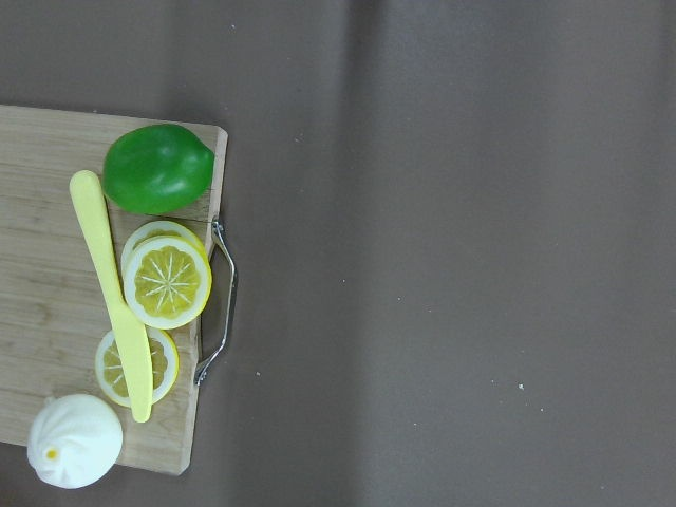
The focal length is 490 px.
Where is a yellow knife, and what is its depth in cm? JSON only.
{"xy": [88, 198], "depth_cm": 32.8}
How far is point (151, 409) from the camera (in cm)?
33.3
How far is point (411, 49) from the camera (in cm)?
32.7
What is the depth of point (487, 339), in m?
0.324
